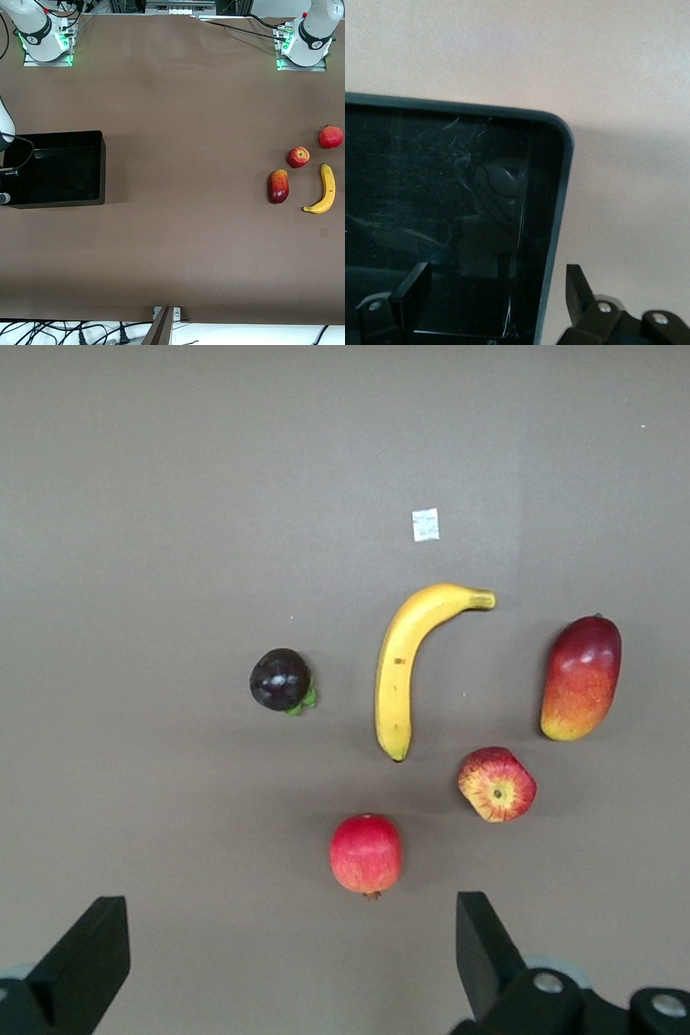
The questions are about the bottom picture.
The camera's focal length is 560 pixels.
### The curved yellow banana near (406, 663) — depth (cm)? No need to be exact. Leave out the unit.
54

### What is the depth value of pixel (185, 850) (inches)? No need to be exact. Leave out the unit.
25

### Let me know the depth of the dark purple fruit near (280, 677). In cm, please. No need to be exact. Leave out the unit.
54

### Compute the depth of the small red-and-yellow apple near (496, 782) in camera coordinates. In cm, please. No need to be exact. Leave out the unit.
53

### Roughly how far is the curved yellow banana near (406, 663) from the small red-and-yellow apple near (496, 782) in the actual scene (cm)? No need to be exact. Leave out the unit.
14

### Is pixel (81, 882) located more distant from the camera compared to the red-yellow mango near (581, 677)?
Yes.

